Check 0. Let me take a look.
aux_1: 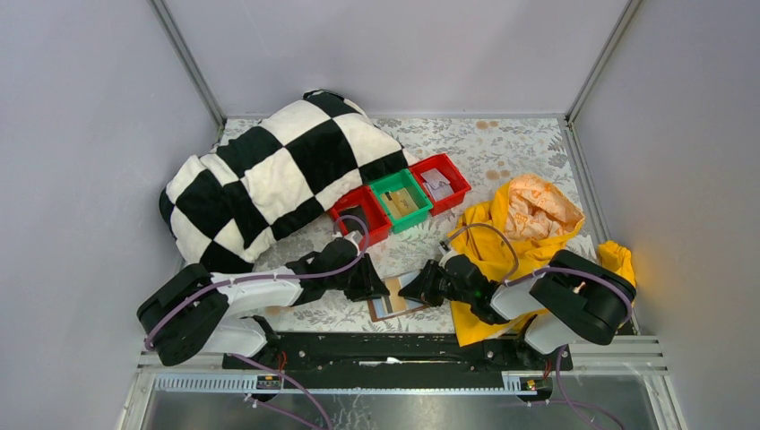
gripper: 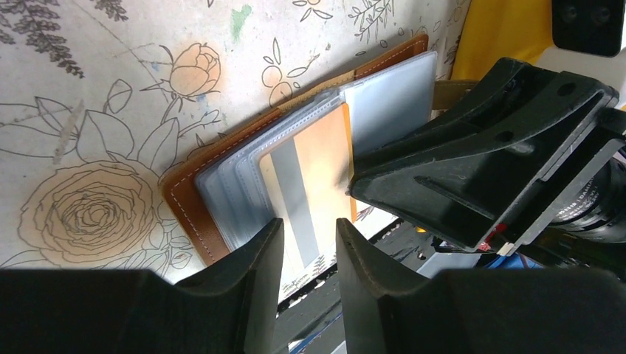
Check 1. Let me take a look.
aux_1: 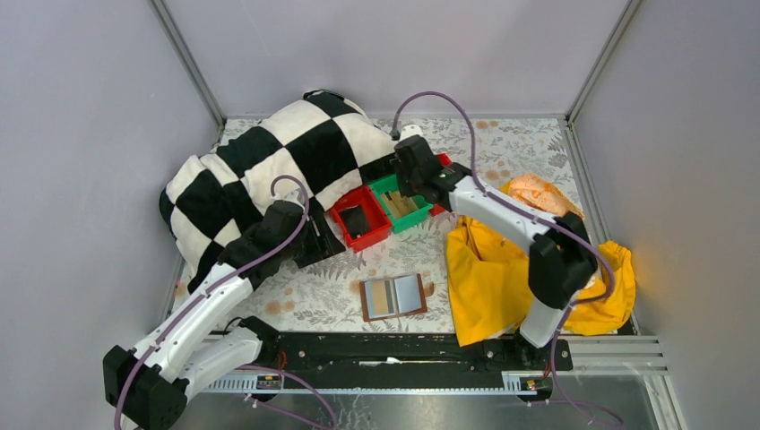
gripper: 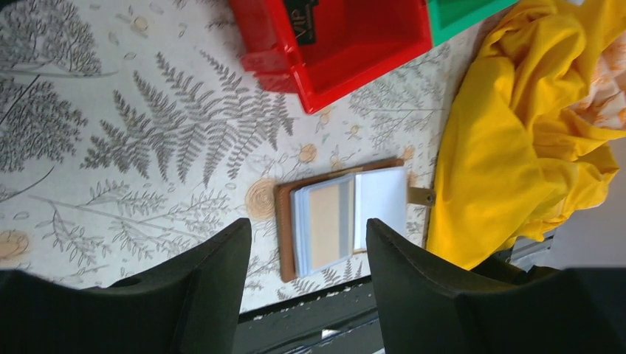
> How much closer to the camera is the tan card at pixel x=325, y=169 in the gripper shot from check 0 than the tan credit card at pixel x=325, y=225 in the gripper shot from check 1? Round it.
6 inches
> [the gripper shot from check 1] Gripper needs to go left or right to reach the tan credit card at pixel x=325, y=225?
right
